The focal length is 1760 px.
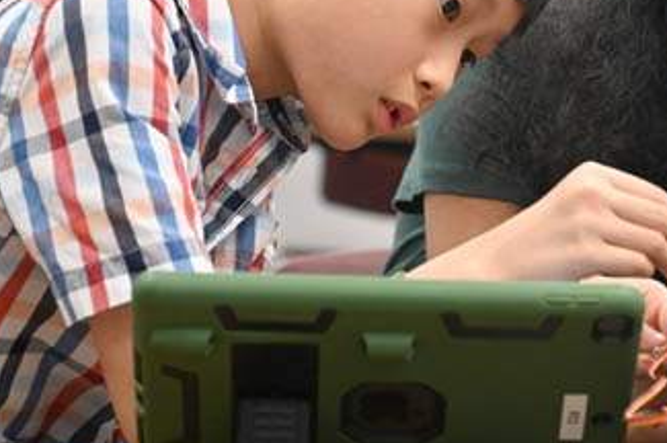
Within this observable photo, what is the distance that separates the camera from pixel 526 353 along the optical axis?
2.90 ft

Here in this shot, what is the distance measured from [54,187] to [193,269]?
95 millimetres

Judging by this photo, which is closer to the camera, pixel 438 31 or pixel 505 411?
pixel 505 411

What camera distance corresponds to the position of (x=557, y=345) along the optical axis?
0.88 metres

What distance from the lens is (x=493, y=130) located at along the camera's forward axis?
156 cm

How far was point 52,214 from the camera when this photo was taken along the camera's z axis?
40.9 inches

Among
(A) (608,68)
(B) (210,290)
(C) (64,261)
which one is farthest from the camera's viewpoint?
(A) (608,68)

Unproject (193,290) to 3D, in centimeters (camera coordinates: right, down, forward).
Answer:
(-7, 3, 86)

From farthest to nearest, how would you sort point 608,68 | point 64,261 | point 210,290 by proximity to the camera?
point 608,68
point 64,261
point 210,290

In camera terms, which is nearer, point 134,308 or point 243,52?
point 134,308

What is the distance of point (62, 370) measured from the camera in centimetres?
123

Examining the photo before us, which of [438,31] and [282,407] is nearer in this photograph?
[282,407]

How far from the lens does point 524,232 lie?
40.4 inches

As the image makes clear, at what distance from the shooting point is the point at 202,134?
121 centimetres

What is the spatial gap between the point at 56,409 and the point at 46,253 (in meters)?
0.24

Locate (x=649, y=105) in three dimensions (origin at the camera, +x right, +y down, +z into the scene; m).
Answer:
(0.28, -0.10, 1.54)

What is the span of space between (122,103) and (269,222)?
0.31 m

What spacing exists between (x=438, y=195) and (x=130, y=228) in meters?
0.57

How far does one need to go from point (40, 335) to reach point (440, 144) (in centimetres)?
49

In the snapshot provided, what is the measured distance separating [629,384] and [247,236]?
0.47 metres

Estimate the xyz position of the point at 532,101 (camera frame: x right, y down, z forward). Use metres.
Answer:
(0.18, -0.11, 1.56)

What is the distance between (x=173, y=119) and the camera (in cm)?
106

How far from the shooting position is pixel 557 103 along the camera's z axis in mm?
1552
